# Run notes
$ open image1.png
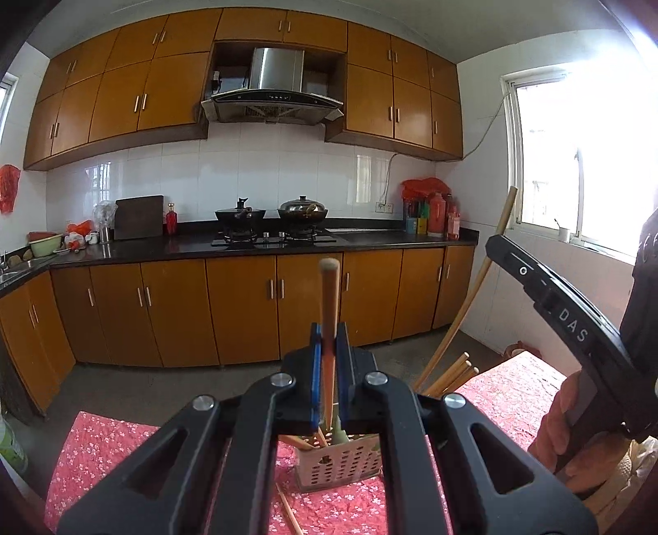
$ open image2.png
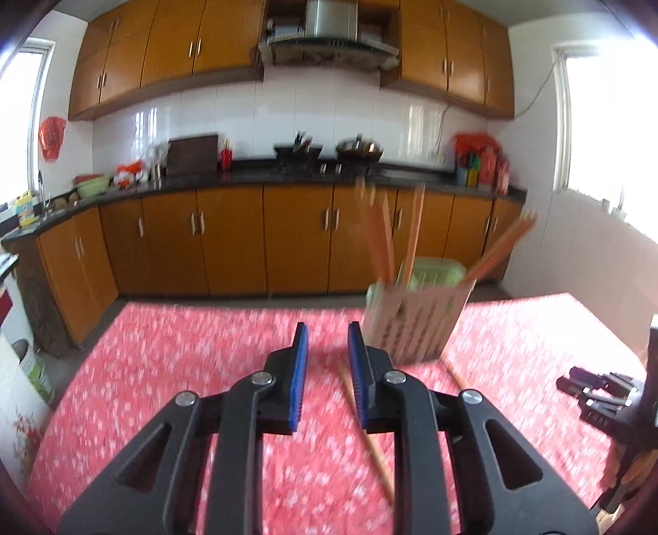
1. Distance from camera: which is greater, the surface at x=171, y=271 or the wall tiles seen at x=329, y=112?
the wall tiles seen at x=329, y=112
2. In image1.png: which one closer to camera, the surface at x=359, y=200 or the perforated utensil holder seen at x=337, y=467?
the perforated utensil holder seen at x=337, y=467
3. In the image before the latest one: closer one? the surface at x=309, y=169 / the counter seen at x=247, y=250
the counter seen at x=247, y=250
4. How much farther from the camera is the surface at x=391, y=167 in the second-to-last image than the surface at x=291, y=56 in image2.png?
0.81 metres
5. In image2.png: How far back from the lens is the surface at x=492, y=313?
about 0.48 metres
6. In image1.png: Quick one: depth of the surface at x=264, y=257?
about 1.31 metres
